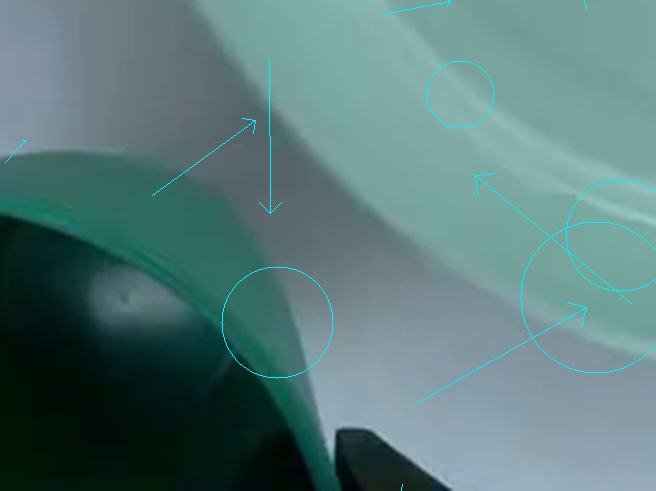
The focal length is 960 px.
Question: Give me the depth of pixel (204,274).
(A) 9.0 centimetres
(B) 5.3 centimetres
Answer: A

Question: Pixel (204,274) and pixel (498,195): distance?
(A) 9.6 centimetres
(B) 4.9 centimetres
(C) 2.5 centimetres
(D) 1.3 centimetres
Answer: A

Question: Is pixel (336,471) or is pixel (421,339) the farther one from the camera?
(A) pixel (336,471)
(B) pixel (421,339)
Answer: B

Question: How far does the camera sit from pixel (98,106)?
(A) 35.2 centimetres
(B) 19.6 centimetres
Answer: B

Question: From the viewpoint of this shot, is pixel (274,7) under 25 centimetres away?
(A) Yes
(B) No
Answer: A

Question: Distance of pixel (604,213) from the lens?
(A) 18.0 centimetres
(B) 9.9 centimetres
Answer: A

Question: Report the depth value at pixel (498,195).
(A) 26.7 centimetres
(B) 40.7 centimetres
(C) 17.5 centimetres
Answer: C

